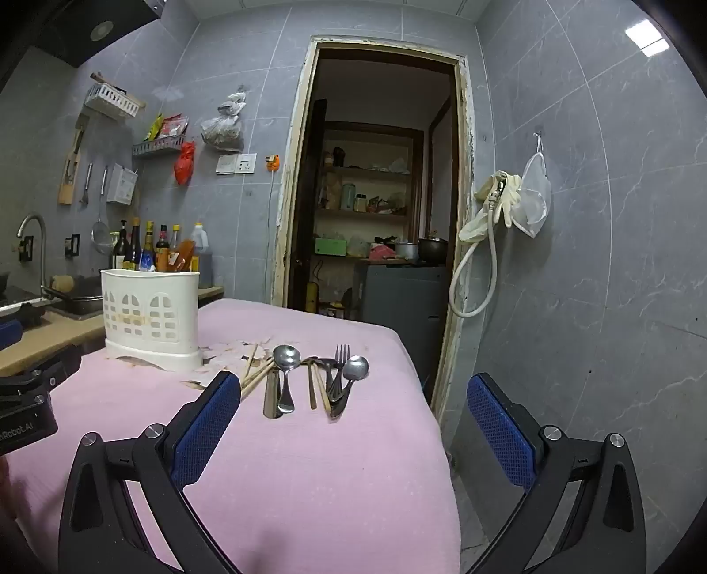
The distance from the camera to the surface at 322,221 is 231.0 cm.
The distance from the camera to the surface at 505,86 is 73.7 cm.
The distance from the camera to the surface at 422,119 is 194.6 cm.
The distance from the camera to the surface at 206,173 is 94.7 cm.
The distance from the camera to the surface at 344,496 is 15.5 cm.
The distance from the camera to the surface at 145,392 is 23.1 cm.
